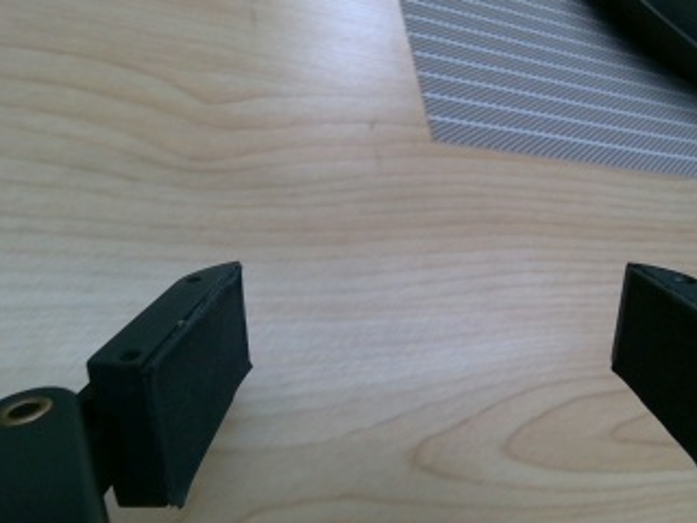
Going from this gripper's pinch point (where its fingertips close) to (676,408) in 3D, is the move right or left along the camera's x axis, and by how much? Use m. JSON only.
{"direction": "right", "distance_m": 0.038}

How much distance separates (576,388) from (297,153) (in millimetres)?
120

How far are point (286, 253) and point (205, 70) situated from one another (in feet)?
0.247

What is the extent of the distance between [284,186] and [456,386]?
0.268 feet

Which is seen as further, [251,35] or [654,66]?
[654,66]

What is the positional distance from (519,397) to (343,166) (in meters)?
0.095

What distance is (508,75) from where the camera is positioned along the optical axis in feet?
0.711

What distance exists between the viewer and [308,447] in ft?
0.389

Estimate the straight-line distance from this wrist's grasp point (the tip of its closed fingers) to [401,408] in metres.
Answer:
0.037

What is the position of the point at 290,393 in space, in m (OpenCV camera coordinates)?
(-0.015, 0.034, 0.124)

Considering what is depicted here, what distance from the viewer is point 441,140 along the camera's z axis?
7.21 inches

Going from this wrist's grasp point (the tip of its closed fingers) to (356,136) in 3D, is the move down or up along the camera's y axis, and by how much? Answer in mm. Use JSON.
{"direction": "up", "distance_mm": 53}

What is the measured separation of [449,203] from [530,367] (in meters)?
0.063

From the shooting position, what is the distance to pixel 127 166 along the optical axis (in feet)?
0.468

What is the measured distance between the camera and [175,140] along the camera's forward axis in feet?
0.496

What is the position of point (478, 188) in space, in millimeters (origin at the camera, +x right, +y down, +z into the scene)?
(49, -28, 176)

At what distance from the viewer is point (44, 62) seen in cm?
15.2

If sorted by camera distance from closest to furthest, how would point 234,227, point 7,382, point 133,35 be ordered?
point 7,382
point 234,227
point 133,35

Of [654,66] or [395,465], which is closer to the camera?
[395,465]

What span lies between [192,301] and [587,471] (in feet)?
0.403

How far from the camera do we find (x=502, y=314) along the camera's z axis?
0.499 ft

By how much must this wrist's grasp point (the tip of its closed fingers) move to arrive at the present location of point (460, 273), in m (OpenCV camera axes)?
(0.018, -0.004, 0.044)

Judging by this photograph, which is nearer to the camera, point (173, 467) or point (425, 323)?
point (173, 467)

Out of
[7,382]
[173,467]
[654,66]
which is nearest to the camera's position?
[173,467]

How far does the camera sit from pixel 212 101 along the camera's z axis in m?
0.162

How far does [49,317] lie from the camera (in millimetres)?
118

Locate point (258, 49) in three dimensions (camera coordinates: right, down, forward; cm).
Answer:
(-3.3, -7.9, 18.0)
